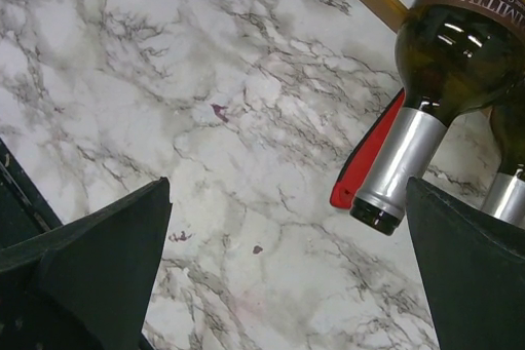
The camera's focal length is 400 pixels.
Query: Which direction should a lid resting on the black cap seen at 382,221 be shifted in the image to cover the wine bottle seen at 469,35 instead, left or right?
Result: Right.
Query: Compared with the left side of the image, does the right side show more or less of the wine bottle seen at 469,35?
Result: More.
